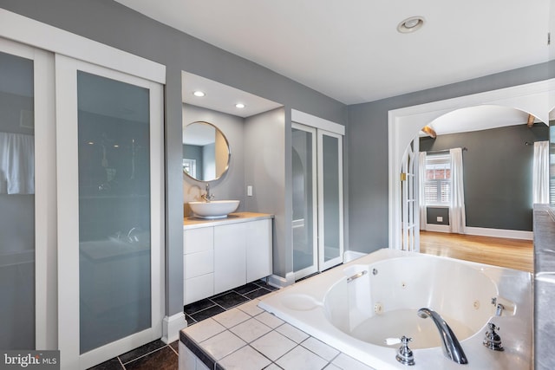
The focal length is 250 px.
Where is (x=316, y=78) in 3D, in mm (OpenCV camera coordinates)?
(452, -1249, 2982)

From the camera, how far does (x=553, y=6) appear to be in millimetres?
1148

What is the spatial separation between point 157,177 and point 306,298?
1386mm

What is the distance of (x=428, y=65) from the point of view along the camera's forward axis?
265 centimetres

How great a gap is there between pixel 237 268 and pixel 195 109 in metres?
1.84

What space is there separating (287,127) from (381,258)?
5.60 ft

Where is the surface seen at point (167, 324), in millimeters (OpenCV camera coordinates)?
(-836, 1064, 1940)

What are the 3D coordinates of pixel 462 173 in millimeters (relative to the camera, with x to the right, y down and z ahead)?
(4411, -269, 6066)

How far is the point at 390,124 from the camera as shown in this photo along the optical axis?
356cm

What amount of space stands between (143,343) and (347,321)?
4.96 ft

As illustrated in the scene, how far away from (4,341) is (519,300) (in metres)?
2.90

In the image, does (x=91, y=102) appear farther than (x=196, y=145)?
No

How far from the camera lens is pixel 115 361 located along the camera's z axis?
67.8 inches

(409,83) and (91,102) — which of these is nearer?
(91,102)

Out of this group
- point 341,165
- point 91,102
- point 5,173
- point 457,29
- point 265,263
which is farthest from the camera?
point 341,165

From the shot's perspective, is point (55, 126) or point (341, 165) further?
point (341, 165)

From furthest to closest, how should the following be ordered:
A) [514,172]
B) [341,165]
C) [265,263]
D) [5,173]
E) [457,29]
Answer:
[514,172] > [341,165] > [265,263] > [457,29] > [5,173]

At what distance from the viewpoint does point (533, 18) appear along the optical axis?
1893mm

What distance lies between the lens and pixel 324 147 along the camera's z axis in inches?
142

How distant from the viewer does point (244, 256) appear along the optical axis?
2.80m

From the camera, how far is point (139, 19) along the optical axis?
1822mm

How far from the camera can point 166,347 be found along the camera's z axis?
73.8 inches

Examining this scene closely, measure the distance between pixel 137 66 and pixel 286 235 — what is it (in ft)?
7.07
